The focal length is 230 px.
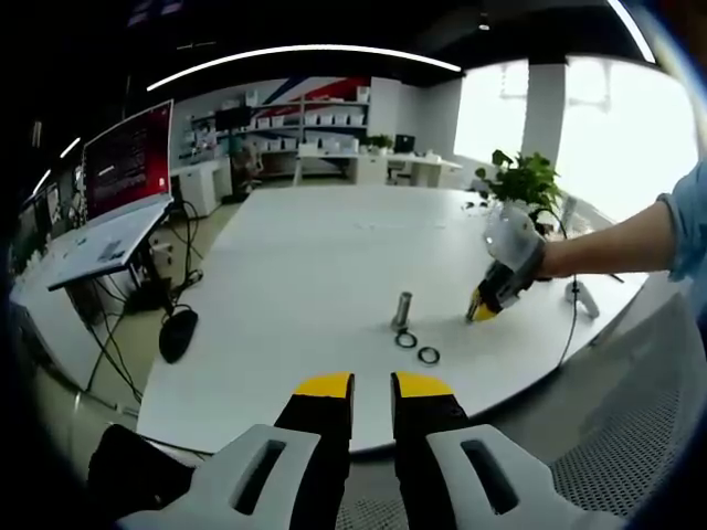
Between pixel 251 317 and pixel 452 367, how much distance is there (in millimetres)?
340

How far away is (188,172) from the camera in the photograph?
2442mm

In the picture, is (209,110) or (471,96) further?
(209,110)

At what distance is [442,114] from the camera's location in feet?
13.813

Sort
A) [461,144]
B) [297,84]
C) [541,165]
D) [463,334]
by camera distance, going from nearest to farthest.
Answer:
1. [463,334]
2. [541,165]
3. [461,144]
4. [297,84]

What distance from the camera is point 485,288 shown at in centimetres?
35.4

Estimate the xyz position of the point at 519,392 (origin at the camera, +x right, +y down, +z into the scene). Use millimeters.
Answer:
(229, 187, 262)

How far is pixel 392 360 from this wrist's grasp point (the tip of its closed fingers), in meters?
0.217

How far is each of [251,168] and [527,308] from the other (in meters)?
4.877

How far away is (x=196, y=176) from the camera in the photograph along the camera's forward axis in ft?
8.208

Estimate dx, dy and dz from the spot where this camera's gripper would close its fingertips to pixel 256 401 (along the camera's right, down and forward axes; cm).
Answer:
(-14.1, 12.0, 11.7)

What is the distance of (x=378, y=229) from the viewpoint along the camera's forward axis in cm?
72.0

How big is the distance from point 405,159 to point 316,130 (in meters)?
2.932

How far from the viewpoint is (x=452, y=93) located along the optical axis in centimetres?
369.7

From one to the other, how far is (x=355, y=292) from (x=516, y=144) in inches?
136.03

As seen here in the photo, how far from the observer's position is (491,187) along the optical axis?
34.64 inches

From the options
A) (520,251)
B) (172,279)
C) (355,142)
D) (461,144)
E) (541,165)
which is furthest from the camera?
(461,144)

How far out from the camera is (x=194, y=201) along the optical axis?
265.5 centimetres

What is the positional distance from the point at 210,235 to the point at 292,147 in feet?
11.607

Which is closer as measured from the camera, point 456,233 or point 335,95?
point 456,233

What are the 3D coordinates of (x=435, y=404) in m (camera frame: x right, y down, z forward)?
(0.027, 0.054, 0.079)

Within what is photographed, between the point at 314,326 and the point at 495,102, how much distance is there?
4198mm

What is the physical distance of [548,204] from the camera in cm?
83.3

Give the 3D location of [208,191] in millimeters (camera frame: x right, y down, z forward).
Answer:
(-2428, -1171, 2805)

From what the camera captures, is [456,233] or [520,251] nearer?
[520,251]

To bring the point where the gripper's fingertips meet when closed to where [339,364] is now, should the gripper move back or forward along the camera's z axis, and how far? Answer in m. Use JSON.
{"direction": "forward", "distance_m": 0.183}

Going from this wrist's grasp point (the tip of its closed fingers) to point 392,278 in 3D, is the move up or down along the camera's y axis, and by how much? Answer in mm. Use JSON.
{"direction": "up", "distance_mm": 29}
